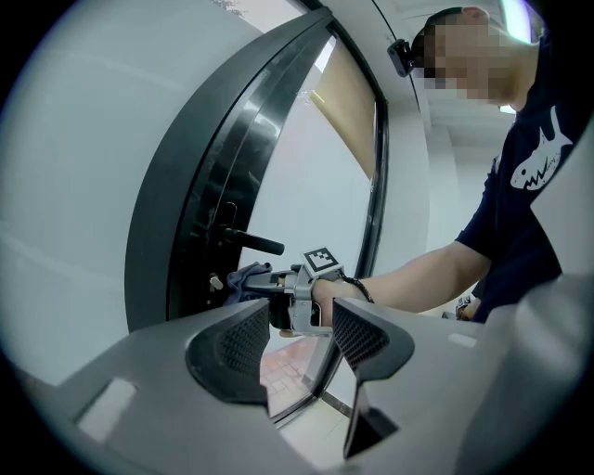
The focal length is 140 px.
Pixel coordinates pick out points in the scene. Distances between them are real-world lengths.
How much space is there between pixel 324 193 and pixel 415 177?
778 millimetres

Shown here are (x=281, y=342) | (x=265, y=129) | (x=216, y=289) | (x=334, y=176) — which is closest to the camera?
(x=216, y=289)

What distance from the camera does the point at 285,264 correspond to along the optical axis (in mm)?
376

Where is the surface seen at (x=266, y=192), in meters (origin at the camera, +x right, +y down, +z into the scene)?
(-0.073, -0.098, 0.312)

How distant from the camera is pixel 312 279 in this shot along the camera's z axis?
22.7cm

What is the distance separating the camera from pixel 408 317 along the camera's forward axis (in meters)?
0.049

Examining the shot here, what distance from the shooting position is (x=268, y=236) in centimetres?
33.0

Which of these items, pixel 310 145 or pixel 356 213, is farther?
pixel 356 213

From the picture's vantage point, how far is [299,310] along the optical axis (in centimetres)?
20.2

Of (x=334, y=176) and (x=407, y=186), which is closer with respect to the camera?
(x=334, y=176)

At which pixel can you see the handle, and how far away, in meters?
[251, 244], 0.229 meters

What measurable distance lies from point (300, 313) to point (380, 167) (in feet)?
3.412

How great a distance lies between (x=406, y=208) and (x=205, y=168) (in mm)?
1002

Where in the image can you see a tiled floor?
(289, 357)

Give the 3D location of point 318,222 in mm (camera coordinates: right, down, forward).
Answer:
(67, -41, 457)

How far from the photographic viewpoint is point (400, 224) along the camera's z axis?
0.759 meters

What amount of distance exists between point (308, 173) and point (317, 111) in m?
0.242

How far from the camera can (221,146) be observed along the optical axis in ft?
0.615

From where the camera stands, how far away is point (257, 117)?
0.250 metres
